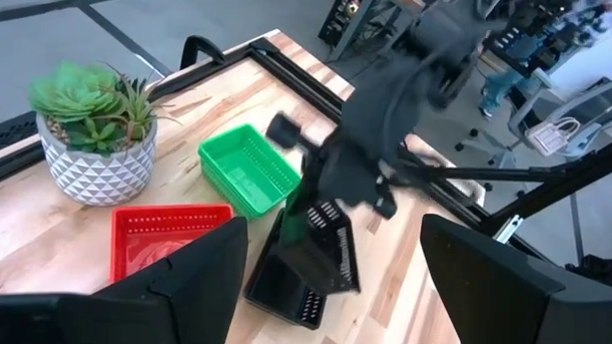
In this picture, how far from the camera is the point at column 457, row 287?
8.6 cm

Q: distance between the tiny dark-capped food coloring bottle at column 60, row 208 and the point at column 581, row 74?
no tiny dark-capped food coloring bottle in this image

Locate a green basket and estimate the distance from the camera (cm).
column 243, row 170, 60.3 cm

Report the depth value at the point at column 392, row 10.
309.1 cm

